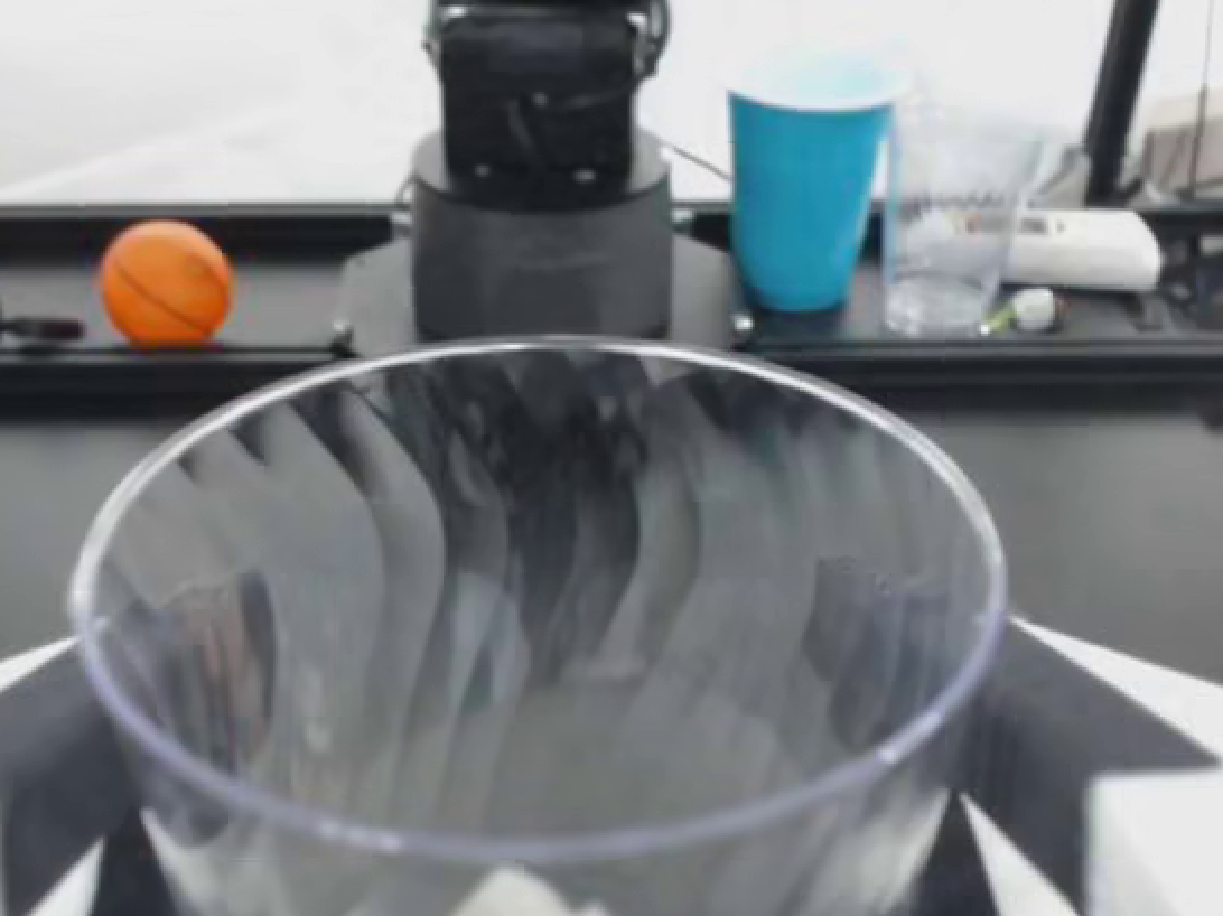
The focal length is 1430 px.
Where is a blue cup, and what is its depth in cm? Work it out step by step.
Location: (811, 124)
Edges: (816, 59), (816, 310)
Apparent size = 310 - 59 = 251 px
True size: about 12.8 cm
Distance from the camera = focal length * true size / apparent size = 1430 * 12.8 / 251 = 72.9 cm
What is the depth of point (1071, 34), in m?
0.842
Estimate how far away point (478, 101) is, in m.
0.625
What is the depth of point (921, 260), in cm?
71.3
